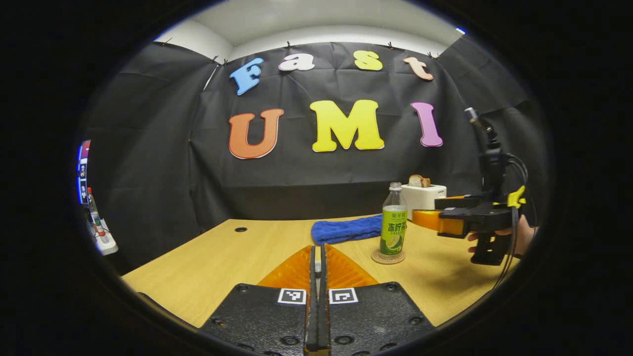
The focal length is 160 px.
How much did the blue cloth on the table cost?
Can't tell from the photo.
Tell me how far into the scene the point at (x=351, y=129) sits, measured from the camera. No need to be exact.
666 millimetres.
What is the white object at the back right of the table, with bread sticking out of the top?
It looks like a toaster.
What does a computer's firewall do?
It monitors network traffic and blocks connections that its rules don't allow.
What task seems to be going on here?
Someone seems to be using a hand-held gripper to handle or reach for the green-labelled bottle.
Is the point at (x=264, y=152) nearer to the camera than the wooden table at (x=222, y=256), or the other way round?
The wooden table at (x=222, y=256).
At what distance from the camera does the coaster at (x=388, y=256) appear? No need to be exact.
296 millimetres.
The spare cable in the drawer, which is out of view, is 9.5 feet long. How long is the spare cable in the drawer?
The spare cable is 9.5 feet long.
